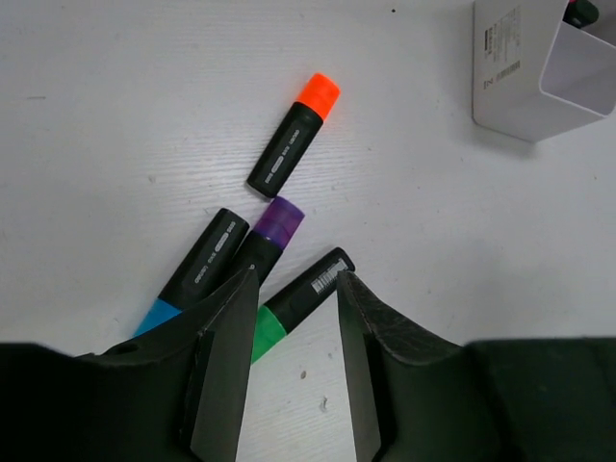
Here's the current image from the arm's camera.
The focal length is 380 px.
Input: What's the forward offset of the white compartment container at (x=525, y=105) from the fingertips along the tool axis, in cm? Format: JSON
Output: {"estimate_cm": 20.6}
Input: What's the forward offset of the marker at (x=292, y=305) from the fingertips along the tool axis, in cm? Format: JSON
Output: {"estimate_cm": 4.6}
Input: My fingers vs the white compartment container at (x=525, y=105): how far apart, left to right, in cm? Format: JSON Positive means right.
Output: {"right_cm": 19.0}
